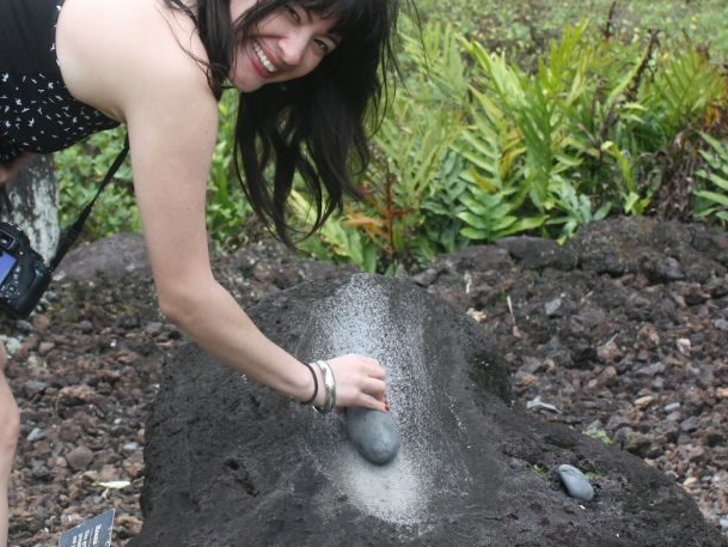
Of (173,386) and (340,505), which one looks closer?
(340,505)

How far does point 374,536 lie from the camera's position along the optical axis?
2.25 meters

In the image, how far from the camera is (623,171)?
14.0 feet

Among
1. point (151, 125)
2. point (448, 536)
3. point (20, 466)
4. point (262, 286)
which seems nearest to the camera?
point (151, 125)

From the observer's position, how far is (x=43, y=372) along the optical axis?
3.78 meters

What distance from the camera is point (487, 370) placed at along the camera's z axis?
9.20ft

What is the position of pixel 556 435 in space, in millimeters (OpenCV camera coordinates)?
(369, 310, 2567)

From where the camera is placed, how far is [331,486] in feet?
7.80

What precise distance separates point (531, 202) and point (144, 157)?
9.01 feet

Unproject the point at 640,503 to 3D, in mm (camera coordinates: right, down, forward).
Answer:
(487, 406, 2376)

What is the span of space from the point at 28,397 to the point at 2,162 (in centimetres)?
160

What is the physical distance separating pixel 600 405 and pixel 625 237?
73 cm

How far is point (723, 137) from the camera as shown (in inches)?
174

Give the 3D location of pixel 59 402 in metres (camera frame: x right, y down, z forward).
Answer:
(-0.86, 0.37, 3.66)

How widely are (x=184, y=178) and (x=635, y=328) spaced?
7.25ft

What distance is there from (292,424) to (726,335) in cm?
171

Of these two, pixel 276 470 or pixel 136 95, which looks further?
pixel 276 470

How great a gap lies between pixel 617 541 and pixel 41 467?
5.60ft

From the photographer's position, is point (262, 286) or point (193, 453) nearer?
point (193, 453)

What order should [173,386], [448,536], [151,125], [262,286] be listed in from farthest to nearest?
[262,286] > [173,386] > [448,536] > [151,125]

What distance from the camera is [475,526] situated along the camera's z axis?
2270 mm

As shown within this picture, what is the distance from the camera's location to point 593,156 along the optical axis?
14.6 ft

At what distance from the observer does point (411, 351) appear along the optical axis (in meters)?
2.72
